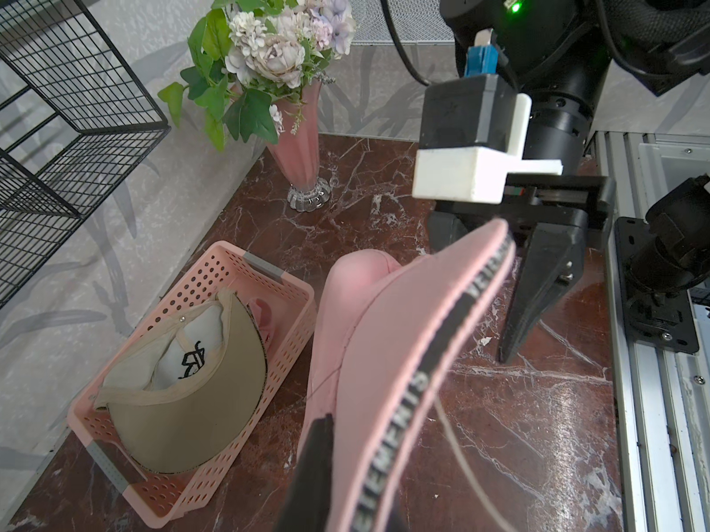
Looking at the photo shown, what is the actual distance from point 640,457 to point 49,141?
0.805m

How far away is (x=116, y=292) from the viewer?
0.498 metres

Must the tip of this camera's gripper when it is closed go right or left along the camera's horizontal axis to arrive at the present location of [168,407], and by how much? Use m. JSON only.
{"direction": "left", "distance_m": 0.209}

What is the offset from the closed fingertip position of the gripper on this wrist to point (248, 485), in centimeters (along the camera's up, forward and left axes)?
(-21.2, 28.0, 13.2)

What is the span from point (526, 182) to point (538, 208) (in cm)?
1.7

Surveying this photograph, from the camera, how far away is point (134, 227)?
1.680 feet

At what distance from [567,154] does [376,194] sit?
439 mm

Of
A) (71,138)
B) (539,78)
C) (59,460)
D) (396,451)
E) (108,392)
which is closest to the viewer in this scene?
(396,451)

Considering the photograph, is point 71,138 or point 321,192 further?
point 321,192

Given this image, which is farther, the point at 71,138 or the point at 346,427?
the point at 71,138

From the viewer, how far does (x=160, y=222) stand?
555 millimetres

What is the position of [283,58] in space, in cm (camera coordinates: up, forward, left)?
(22.5, 34.0, 8.4)

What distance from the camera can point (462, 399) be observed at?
399 mm

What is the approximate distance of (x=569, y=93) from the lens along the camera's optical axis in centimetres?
18.9

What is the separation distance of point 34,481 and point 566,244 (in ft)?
2.288

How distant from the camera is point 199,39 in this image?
308 millimetres

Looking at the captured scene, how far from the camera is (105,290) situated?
482mm

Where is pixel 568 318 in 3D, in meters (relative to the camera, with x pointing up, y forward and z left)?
(-0.069, 0.438, -0.300)

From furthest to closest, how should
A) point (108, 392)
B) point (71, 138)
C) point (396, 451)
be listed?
point (71, 138) > point (108, 392) > point (396, 451)

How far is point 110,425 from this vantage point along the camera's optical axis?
0.394 metres

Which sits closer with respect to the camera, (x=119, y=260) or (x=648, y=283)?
(x=648, y=283)

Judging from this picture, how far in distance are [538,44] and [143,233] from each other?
0.610 meters

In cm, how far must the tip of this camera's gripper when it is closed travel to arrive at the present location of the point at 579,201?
16.5

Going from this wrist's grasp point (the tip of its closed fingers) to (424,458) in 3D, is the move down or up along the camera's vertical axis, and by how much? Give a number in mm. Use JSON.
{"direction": "down", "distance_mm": 170}

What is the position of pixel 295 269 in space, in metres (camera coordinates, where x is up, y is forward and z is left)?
(-0.007, 0.540, 0.111)

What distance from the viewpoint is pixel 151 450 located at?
293mm

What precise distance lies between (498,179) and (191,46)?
14.06 inches
